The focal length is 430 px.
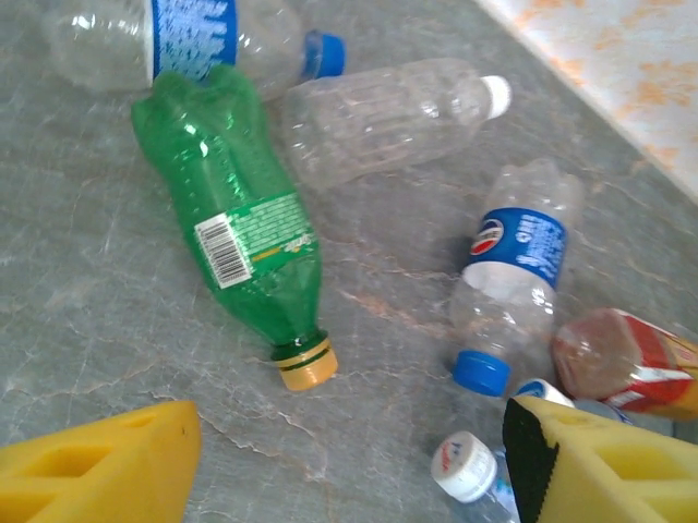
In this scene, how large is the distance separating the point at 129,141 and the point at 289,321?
13.9 centimetres

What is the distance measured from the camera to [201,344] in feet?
0.74

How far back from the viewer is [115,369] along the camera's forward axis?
0.21 metres

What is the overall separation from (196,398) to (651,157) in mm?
485

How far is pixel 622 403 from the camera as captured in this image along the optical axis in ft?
0.90

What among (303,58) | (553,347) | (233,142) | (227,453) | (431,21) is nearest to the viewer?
(233,142)

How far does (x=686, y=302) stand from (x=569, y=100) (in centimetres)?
21.7

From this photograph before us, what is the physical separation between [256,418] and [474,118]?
0.766 ft

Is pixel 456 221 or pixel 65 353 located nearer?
pixel 65 353

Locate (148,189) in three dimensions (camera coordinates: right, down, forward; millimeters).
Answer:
(-108, -41, 236)

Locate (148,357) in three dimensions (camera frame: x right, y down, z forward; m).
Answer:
(-0.098, 0.048, 0.214)

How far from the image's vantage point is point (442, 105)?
0.881ft

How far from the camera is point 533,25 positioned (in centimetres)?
42.6

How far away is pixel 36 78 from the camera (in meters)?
0.23

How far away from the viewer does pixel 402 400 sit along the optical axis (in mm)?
259

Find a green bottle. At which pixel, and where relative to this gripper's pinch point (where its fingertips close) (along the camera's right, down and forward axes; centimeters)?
(245, 229), offset (-4.4, -4.9, 9.5)

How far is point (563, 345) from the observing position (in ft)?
1.00

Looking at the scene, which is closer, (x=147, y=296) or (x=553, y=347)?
(x=147, y=296)
